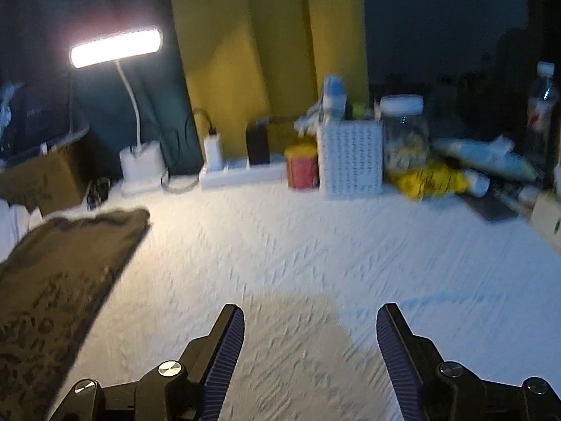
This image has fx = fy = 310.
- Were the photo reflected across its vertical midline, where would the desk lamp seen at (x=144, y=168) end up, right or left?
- right
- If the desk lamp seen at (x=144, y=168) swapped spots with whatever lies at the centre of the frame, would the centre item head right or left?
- left
